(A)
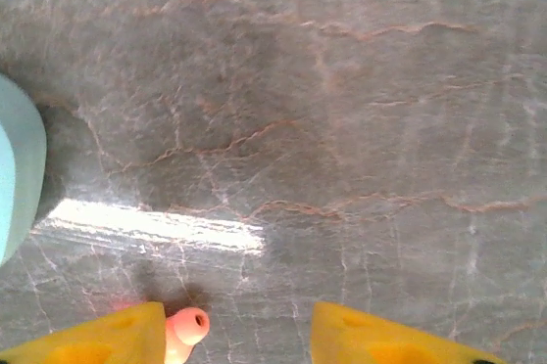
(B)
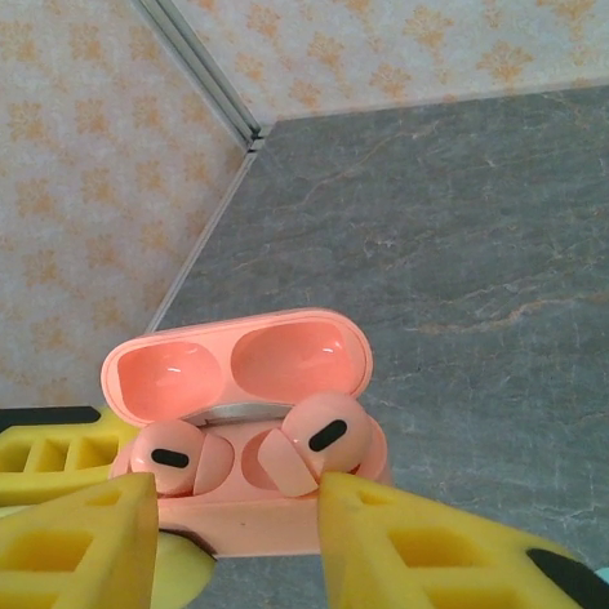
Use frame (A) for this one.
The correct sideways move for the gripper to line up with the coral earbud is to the left.
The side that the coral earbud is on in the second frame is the left.
